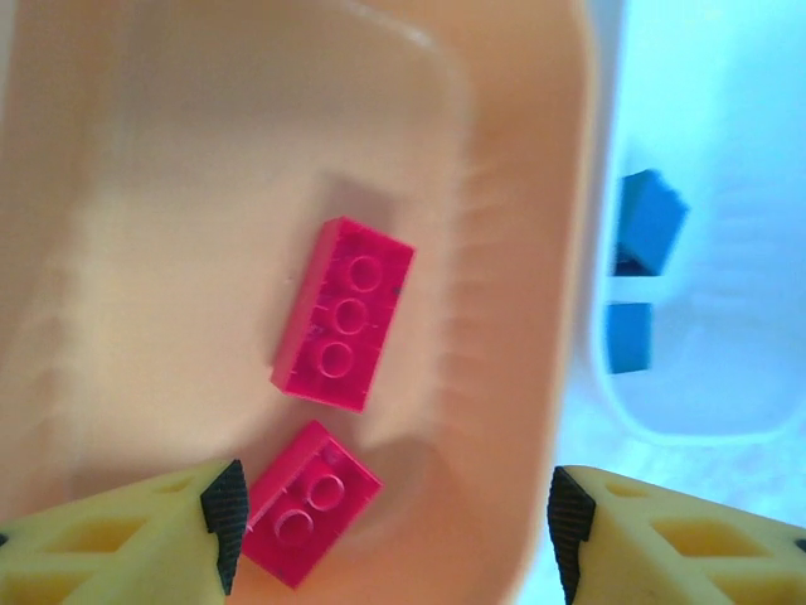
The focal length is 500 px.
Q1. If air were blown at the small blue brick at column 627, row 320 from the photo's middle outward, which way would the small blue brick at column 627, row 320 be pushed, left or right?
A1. right

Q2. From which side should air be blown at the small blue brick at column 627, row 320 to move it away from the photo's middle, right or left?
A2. left

